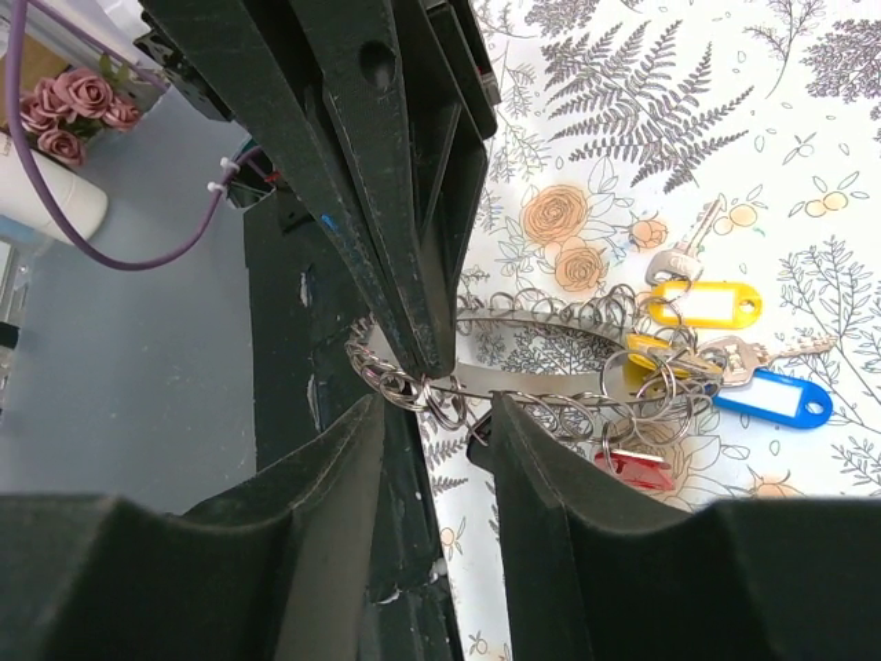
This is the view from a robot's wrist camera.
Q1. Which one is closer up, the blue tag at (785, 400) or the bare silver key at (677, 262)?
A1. the blue tag

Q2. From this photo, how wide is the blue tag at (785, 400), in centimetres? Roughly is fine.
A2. around 2cm

